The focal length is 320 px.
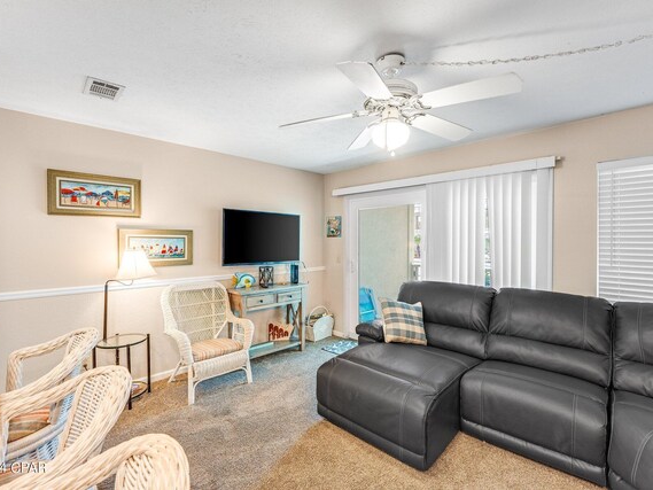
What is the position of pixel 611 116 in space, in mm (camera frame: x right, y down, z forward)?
(2324, -1048, 2578)

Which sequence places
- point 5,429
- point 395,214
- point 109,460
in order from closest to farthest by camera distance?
point 109,460 → point 5,429 → point 395,214

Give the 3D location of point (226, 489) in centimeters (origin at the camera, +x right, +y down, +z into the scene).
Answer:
(-56, 139, 184)

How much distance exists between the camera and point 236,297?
358cm

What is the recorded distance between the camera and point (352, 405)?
2.24 metres

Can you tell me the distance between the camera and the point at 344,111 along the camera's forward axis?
2.55 m

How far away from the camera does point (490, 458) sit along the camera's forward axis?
2.05m

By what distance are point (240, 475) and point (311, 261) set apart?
3055mm

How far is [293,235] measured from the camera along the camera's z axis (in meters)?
4.31

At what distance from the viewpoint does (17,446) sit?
1298mm

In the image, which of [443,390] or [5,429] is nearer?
[5,429]

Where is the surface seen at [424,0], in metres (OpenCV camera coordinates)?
(0.42, -1.04, 1.36)

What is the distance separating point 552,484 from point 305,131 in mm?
3072

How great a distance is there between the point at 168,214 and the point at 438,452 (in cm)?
316

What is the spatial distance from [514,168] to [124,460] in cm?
341

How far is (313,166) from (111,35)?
2.92m

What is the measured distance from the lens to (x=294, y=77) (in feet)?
6.58

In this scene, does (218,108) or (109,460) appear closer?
(109,460)

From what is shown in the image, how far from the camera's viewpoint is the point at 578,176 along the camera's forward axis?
9.00 ft

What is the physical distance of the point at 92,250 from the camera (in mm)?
2907

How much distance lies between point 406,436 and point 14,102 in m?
3.58

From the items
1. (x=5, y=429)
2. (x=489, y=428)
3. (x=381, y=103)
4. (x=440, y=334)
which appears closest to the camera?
(x=5, y=429)
